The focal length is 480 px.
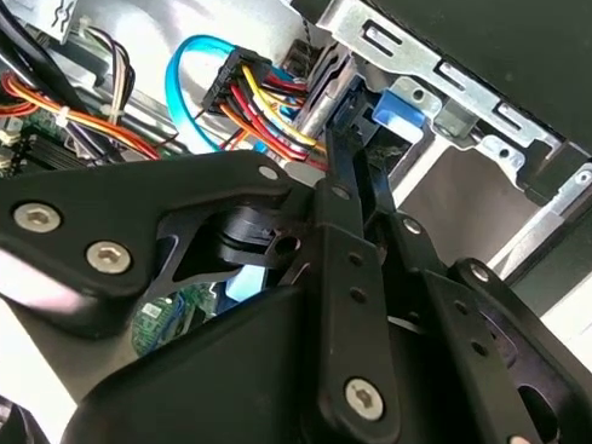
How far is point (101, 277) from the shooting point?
2.69 inches

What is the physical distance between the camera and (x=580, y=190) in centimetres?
15.1

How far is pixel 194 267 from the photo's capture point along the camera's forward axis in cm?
10.7

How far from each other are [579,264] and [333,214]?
0.10 metres

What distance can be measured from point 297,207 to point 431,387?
2.03 inches

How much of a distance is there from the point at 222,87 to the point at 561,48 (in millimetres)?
108

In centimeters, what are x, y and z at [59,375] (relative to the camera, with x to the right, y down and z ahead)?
(-3.1, 2.0, 6.5)

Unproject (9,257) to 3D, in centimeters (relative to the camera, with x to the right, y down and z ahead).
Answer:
(-3.9, 0.5, 6.6)

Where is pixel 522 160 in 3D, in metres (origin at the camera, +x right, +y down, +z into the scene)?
(0.075, -0.020, 0.155)

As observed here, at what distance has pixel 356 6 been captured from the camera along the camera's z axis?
0.12m

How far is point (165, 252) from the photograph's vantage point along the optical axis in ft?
0.31

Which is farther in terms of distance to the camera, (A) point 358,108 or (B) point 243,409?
(A) point 358,108

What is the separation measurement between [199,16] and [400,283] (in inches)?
9.52

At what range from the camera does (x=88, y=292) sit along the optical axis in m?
0.07

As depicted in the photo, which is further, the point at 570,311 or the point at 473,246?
the point at 570,311

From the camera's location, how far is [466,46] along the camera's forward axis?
0.12 meters

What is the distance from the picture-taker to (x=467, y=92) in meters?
0.14

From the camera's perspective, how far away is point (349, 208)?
11.4cm

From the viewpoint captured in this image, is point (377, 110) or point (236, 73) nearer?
point (377, 110)

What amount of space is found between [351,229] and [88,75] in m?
0.26

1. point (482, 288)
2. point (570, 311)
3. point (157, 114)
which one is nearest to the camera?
point (482, 288)

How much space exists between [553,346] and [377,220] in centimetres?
5.2

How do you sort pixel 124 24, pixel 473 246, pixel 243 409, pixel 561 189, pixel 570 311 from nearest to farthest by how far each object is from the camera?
pixel 243 409 → pixel 561 189 → pixel 473 246 → pixel 124 24 → pixel 570 311
